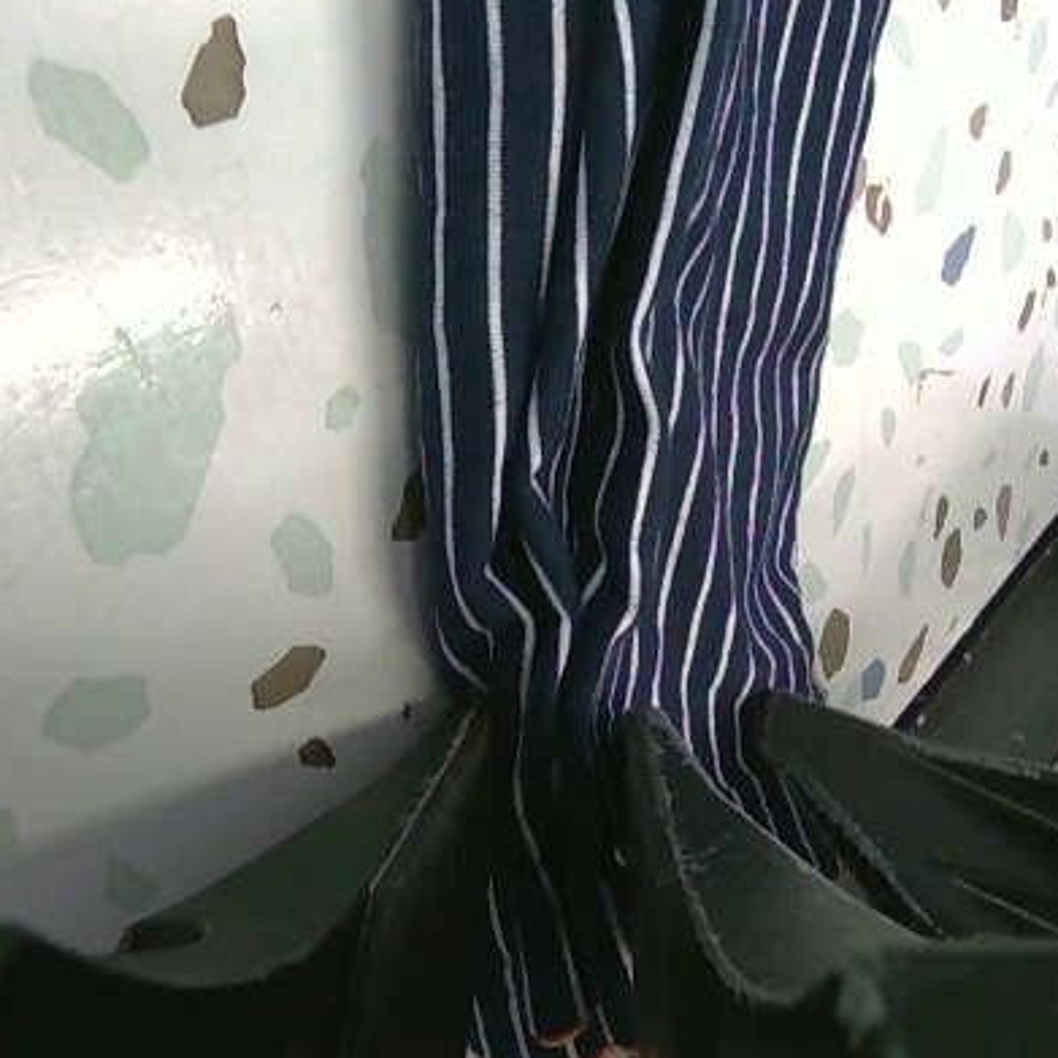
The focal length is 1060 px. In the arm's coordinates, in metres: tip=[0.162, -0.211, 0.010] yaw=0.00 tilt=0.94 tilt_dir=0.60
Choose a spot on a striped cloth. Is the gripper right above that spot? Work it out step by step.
Striped cloth: at (645, 60)
Spot straight below the gripper: (554, 723)
Offset right in the image ≈ 0.010 m
Offset up in the image ≈ 0.085 m
Image right, in the arm's axes = (cos(yaw), sin(yaw)) = (cos(0.00), sin(0.00)) = (1.000, 0.000)
Image up, in the arm's axes = (-sin(yaw), cos(yaw)) = (0.000, 1.000)
Move = offset right × image right + offset up × image up = 0.010 × (1.000, 0.000) + 0.085 × (0.000, 1.000) = (0.010, 0.085) m
New position = tip + move = (0.162, -0.211) + (0.010, 0.085) = (0.172, -0.126) m
Distance to move = √(0.010² + 0.085²) = 0.086 m
Lined up (within 0.02 m)? 0.086 ≥ 0.02, so no
